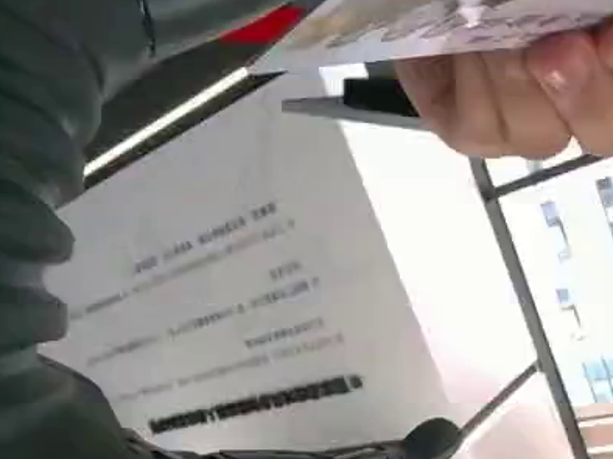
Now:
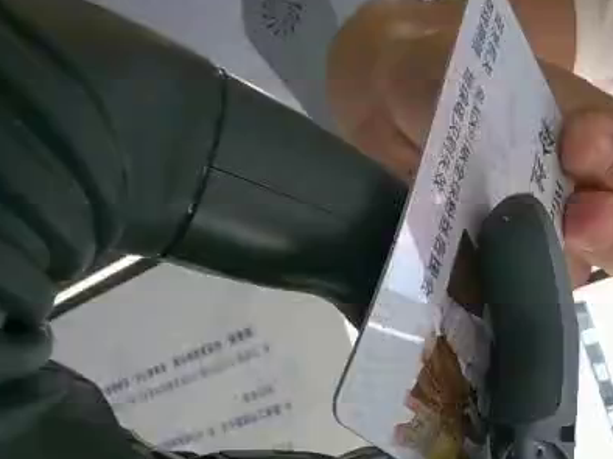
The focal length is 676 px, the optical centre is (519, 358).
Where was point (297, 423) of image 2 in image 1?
[325, 300]
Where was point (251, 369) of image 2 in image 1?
[276, 246]
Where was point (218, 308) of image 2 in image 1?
[242, 180]
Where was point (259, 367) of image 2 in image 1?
[284, 244]
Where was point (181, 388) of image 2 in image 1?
[207, 266]
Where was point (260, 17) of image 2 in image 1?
out of view
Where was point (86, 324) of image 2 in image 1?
[107, 202]
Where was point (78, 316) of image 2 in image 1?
[99, 195]
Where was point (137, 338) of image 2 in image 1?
[160, 216]
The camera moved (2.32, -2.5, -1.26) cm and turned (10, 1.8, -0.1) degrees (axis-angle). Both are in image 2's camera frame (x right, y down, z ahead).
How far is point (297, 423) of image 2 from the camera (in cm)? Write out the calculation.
Same point in image 1: (325, 300)
Lens distortion: small
Corrected for the turn = (325, 300) rotated by (-10, -1.8, 0.1) degrees = (302, 418)
Parallax in x = 302 − 297 = 5 px, too small to triangulate
Estimated depth ≈ 298.1 cm
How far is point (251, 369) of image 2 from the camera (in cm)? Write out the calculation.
Same point in image 1: (276, 246)
Lens distortion: small
Corrected for the turn = (276, 246) rotated by (-10, -1.8, 0.1) degrees = (255, 364)
Parallax in y = 364 − 369 = -5 px, too small to triangulate
Estimated depth ≈ 303.2 cm
